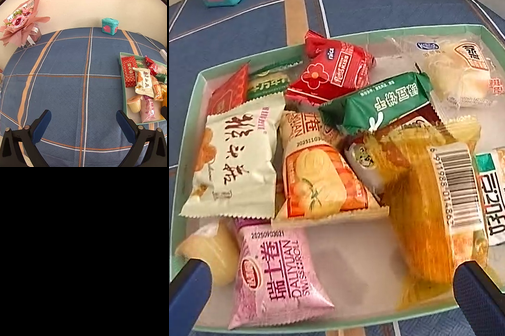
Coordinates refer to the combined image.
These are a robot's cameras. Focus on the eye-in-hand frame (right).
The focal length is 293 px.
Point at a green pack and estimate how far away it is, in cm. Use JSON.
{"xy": [382, 100], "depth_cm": 17.0}
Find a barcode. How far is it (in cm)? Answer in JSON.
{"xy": [464, 188], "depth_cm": 14.3}
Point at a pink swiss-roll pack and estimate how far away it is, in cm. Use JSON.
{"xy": [277, 274], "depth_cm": 15.5}
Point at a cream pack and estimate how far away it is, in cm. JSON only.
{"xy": [235, 165], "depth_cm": 17.6}
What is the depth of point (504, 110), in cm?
22.0
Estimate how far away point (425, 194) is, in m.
0.150
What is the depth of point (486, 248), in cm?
13.8
